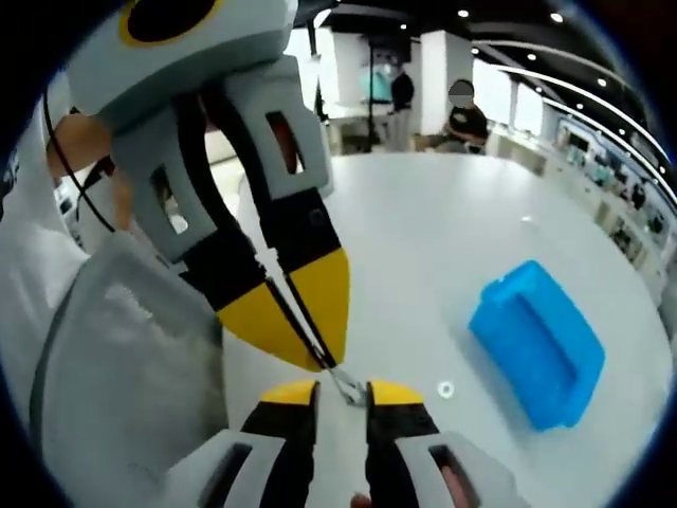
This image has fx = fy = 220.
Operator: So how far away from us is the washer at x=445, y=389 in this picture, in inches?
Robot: Approximately 6.6 in
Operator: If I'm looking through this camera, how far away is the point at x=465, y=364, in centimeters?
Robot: Approximately 18.3 cm
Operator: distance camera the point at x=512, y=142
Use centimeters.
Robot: Approximately 197.6 cm
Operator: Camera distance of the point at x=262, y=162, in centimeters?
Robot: Approximately 6.2 cm
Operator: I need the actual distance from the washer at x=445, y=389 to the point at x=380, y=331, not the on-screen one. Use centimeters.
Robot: Approximately 8.9 cm
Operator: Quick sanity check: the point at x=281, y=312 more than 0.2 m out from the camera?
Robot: No
